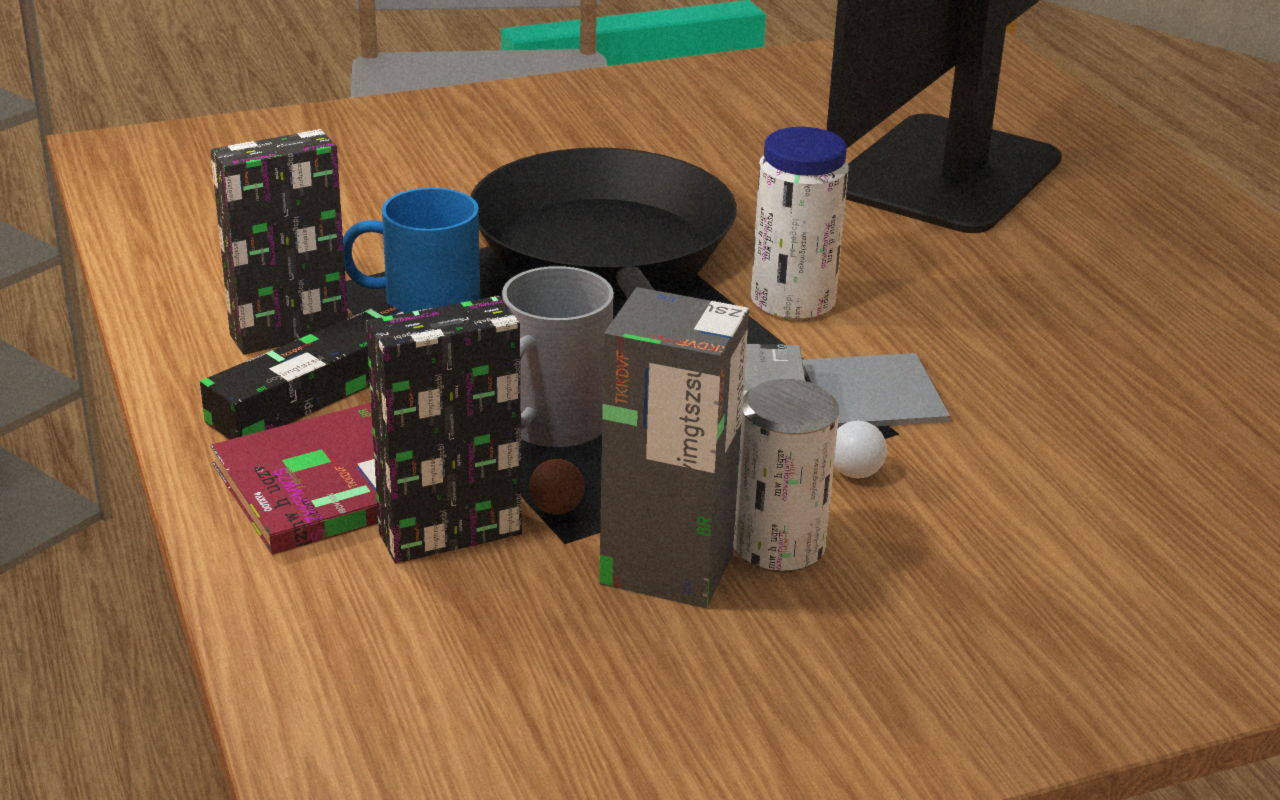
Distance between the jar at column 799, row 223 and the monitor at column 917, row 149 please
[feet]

1.3 feet.

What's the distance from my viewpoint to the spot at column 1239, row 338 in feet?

5.2 feet.

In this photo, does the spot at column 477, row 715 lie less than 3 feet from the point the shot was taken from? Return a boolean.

False

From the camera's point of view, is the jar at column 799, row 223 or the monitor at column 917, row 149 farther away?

The monitor.

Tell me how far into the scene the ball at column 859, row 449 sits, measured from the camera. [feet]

4.5 feet.

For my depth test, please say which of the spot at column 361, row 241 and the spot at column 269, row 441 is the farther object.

The spot at column 361, row 241.

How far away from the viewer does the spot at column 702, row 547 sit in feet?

4.0 feet.

